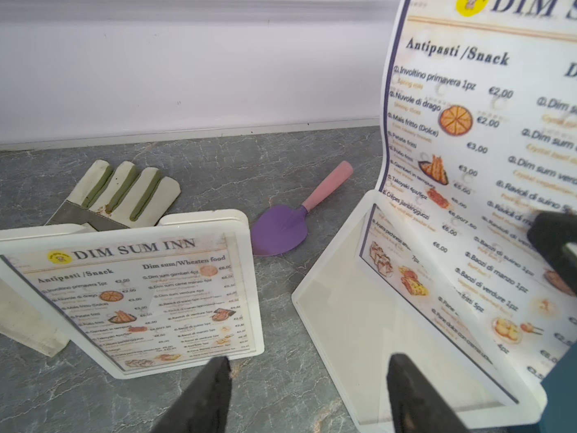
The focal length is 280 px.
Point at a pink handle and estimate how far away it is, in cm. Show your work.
Position in the image: (339, 175)
Opposite edges: (306, 209), (350, 164)
Size in the image = √((350 − 306)² + (209 − 164)²) = 63 px
Real size ≈ 10.2 cm
Depth = focal length × real size / size in the image = 280 × 10.2 / 63 = 45.3 cm
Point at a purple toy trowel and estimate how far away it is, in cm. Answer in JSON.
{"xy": [279, 231], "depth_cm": 42.6}
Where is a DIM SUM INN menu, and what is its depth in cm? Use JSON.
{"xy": [153, 299], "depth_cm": 23.3}
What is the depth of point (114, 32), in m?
0.38
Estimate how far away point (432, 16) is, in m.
0.14
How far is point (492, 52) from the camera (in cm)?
12.7
